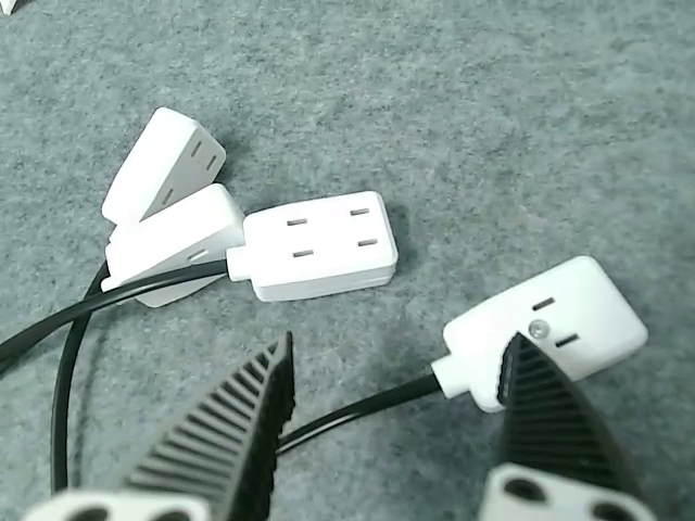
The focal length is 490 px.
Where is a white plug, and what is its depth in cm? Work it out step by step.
Position in the image: (568, 309)
Edge pixels: (439, 383), (622, 297)
Apparent size = √((622 - 439)² + (383 - 297)²) = 202 px
Actual size ≈ 5.8 cm
Distance from the camera = focal length × actual size / apparent size = 490 × 5.8 / 202 = 14.1 cm
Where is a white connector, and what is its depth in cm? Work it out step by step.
Position in the image: (175, 160)
Edge pixels: (136, 223), (198, 123)
Apparent size = √((198 - 136)² + (223 - 123)²) = 118 px
Actual size ≈ 4.6 cm
Distance from the camera = focal length × actual size / apparent size = 490 × 4.6 / 118 = 19.1 cm
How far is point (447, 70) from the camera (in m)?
0.22
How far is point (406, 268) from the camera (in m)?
0.18
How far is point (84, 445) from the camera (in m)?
0.18
